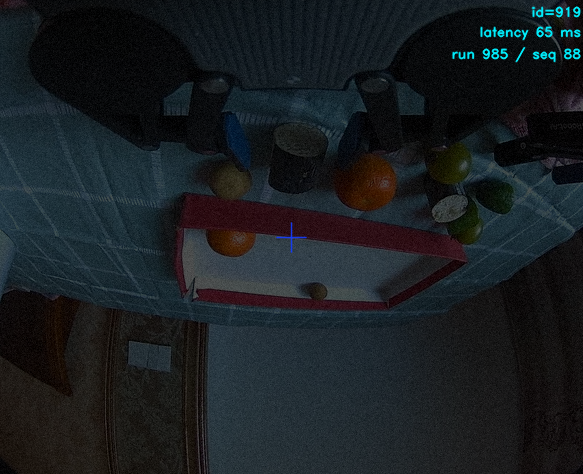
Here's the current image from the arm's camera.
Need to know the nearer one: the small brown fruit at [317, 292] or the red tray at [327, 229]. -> red tray
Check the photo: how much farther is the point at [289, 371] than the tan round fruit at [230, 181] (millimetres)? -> 640
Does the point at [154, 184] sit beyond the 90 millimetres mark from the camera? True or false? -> true
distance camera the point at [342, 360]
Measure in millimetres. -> 844
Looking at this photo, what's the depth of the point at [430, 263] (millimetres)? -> 335
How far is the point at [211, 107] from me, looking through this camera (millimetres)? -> 65
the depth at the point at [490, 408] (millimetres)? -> 692
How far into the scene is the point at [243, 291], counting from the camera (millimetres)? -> 373
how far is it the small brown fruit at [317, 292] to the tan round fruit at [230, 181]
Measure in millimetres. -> 245
